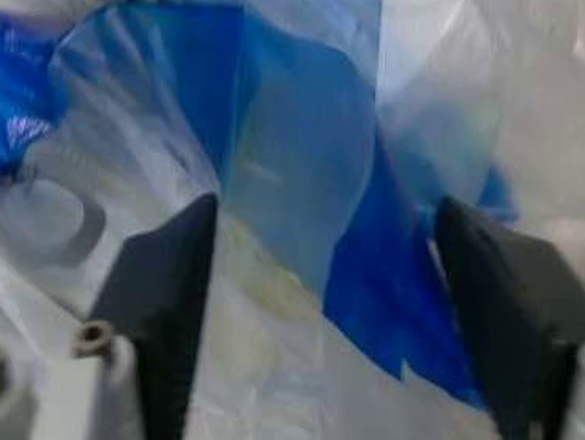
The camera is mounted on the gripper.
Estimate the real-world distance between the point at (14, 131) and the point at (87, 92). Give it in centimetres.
2.5 centimetres.

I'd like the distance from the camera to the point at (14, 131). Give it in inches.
6.5 inches.

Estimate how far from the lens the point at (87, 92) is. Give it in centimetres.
17.2 centimetres.

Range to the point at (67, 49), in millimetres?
172 millimetres.

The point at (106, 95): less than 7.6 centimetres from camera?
No.

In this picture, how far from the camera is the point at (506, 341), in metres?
0.099 metres.

